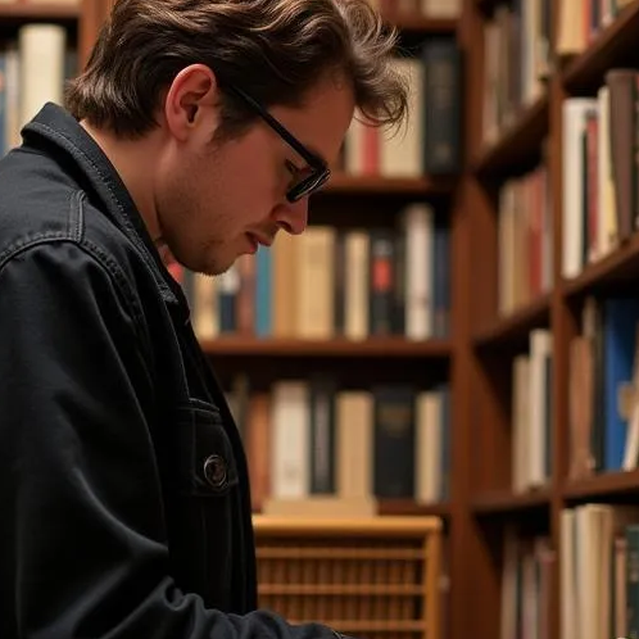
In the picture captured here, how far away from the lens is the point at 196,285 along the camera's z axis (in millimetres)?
3439

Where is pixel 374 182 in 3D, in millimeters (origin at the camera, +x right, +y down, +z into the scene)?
(113, -284, 3535)

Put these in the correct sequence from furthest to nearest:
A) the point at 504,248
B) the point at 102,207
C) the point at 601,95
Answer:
the point at 504,248 → the point at 601,95 → the point at 102,207

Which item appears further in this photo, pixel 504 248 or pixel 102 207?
pixel 504 248

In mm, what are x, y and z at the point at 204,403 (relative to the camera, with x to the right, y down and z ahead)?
(-97, 71, 1429)

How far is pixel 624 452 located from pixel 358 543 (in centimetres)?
52

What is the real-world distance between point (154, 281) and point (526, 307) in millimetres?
1736

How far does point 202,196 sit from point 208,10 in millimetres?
169

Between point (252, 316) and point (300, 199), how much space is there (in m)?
1.84

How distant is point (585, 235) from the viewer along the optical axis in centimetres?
267

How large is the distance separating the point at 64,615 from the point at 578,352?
1.62m

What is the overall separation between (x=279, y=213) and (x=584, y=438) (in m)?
1.13

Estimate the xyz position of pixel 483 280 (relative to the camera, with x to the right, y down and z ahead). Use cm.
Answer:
(34, -8, 353)

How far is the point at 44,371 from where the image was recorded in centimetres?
123

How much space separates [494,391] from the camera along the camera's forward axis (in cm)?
351

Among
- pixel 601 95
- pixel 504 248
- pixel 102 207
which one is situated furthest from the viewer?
pixel 504 248

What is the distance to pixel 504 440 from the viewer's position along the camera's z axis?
3.51 metres

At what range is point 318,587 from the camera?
2.76 metres

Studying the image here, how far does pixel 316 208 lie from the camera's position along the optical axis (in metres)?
3.77

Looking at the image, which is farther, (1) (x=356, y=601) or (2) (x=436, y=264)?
(2) (x=436, y=264)

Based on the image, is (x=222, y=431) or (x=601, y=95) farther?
(x=601, y=95)

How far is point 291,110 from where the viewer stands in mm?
1579

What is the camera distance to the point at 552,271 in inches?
113
